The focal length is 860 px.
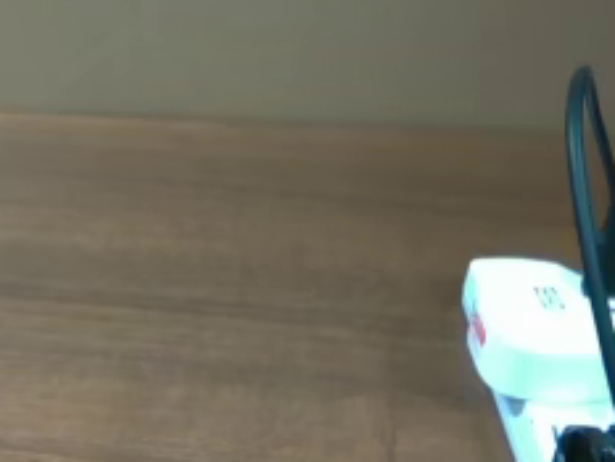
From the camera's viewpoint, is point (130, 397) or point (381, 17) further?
point (381, 17)

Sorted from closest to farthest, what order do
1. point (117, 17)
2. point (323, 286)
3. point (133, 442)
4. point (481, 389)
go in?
point (133, 442)
point (481, 389)
point (323, 286)
point (117, 17)

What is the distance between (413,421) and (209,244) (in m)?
0.16

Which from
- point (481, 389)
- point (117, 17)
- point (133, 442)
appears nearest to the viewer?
point (133, 442)

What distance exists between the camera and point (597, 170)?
611mm

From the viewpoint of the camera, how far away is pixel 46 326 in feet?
1.32

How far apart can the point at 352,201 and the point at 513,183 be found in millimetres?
111

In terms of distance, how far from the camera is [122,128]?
606 millimetres

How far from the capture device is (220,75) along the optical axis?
61.4cm

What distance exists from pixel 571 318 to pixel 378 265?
0.462ft

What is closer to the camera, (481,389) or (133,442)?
(133,442)

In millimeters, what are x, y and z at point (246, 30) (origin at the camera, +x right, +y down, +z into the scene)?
(-43, -141, 597)

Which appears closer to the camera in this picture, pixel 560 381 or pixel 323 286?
pixel 560 381

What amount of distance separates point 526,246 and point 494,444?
6.52 inches

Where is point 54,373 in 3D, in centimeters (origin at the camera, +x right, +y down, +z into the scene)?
(-11.3, 6.4, 37.7)

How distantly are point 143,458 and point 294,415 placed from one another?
6.8cm

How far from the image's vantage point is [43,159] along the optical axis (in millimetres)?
550

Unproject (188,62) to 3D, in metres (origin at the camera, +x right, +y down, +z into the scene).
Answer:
(-0.086, -0.121, 0.607)

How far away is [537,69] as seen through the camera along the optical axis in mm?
631

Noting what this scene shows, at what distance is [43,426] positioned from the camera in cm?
34.8

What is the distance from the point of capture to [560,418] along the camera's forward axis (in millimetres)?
356

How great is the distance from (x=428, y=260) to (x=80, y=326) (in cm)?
19.5

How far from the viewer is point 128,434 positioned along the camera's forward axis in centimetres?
35.2
